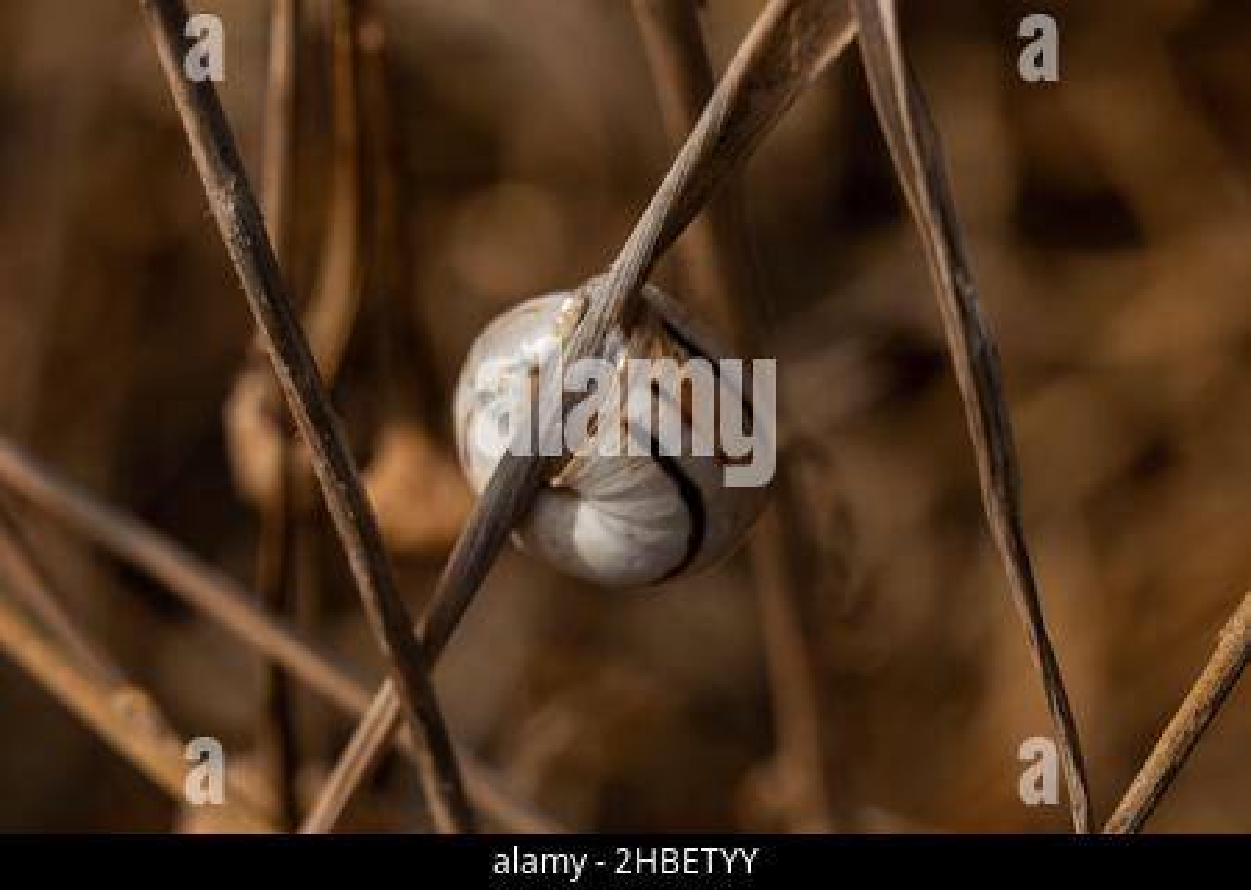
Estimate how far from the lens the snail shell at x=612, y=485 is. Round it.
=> 14 cm
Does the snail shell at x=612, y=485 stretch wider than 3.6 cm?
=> nope
